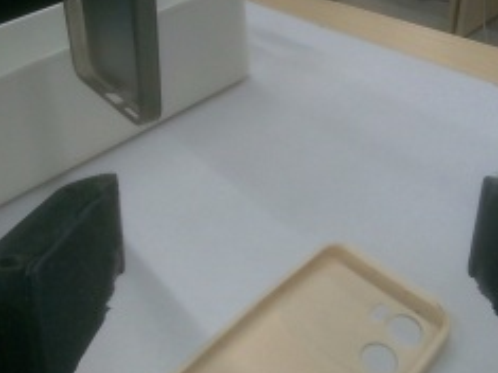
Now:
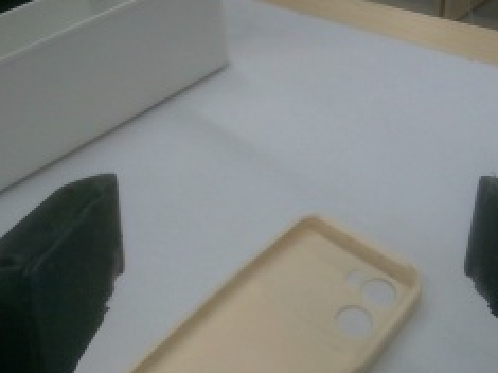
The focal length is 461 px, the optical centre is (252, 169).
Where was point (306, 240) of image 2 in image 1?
[328, 269]
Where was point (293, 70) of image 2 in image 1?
[314, 87]
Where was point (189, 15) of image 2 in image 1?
[212, 27]
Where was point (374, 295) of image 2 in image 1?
[399, 333]
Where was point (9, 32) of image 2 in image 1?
[28, 36]
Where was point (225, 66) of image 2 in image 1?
[244, 79]
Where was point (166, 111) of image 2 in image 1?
[184, 122]
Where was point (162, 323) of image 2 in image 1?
[178, 350]
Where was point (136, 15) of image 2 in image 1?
[159, 26]
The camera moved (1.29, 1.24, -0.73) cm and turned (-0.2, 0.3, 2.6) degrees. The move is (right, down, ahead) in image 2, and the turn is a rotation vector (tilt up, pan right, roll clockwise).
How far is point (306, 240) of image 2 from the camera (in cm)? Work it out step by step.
Same point in image 1: (328, 269)
Lens distortion: small
With the camera's turn undone = (328, 269) rotated by (0.2, -0.3, -2.6) degrees = (330, 264)
Shift in x = 330 - 306 = 24 px
Pixels from centre = 330 - 252 = 78 px
Depth = (focal length * move right - pixels from centre * move ahead) / shift = (461 * 1.29 - 78 * (-0.73)) / 24 = (594.69 - (-56.94)) / 24 = 651.63 / 24 = 27.2 cm
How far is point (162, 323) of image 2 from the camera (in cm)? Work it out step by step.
Same point in image 1: (178, 350)
Lens distortion: small
With the camera's turn undone = (178, 350) rotated by (0.2, -0.3, -2.6) degrees = (184, 352)
Shift in y = 352 - 323 = 29 px
Pixels from centre = 352 - 169 = 183 px
Depth = (focal length * move down - pixels from centre * move ahead) / shift = (461 * 1.24 - 183 * (-0.73)) / 29 = (571.64 - (-133.59)) / 29 = 705.23 / 29 = 24.3 cm
